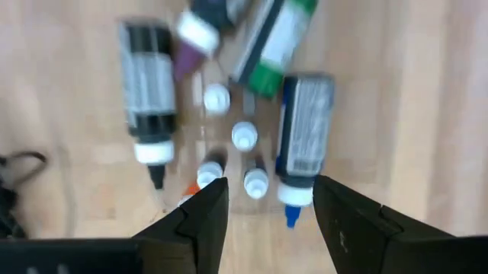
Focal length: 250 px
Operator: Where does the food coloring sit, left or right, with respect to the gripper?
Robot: Left
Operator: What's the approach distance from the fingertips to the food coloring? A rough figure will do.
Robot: 7 cm
